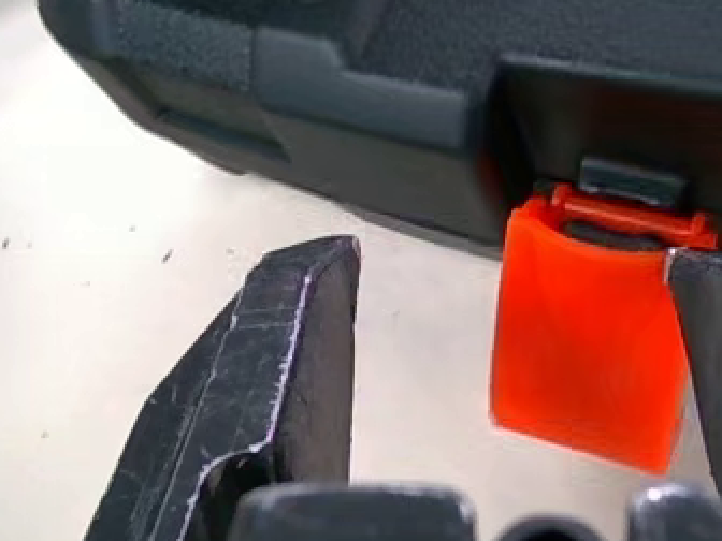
Looking through the camera, the small orange latch at (591, 344) is about twelve centimetres away.
Looking through the camera, pixel (390, 164) is about twelve centimetres away.
Looking through the camera, pixel (566, 155) is about twelve centimetres away.
Looking through the camera, pixel (538, 97) is about eleven centimetres away.
Looking through the camera, pixel (301, 194) is about eighteen centimetres away.
Looking through the camera, pixel (506, 282) is about twelve centimetres away.
